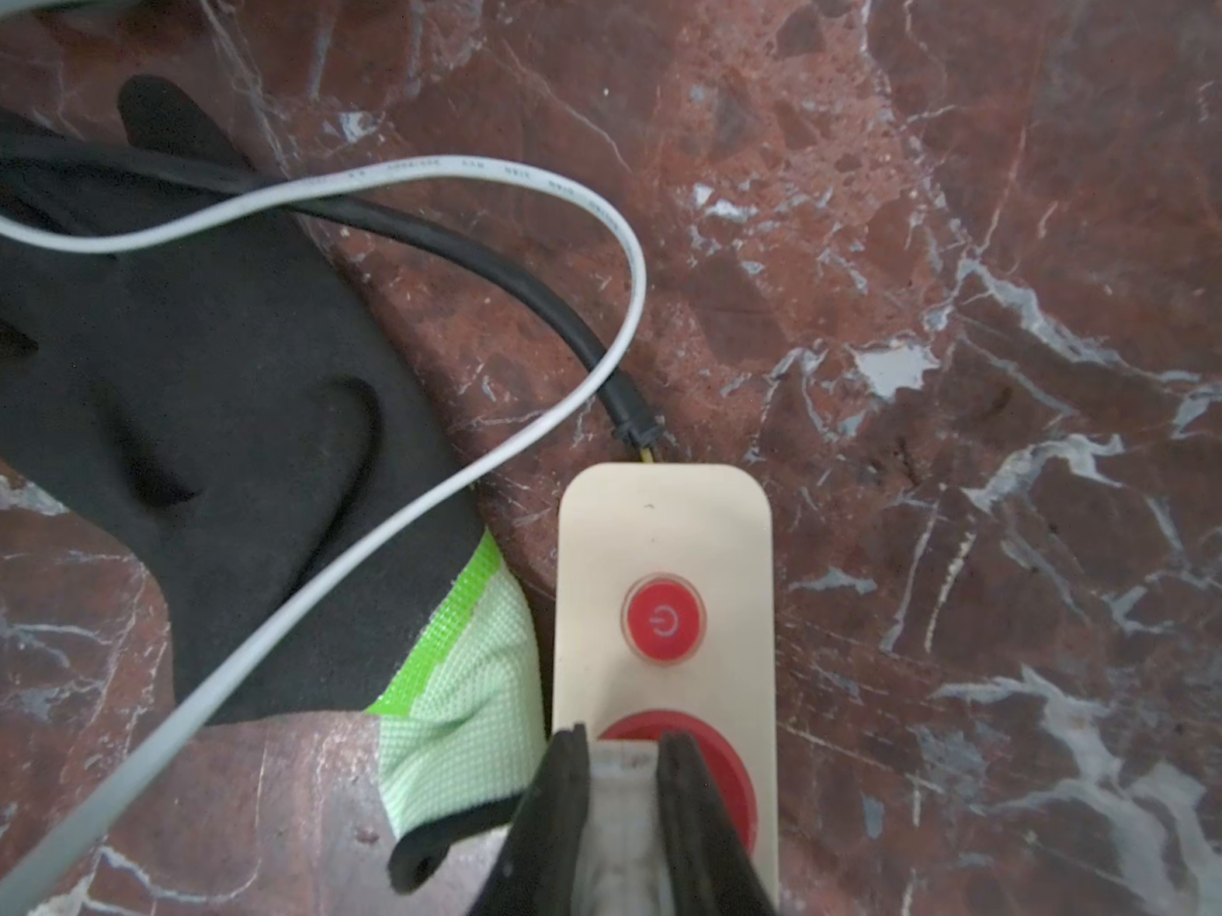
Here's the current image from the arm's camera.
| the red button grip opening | 0.017 m |
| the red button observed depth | 0.108 m |
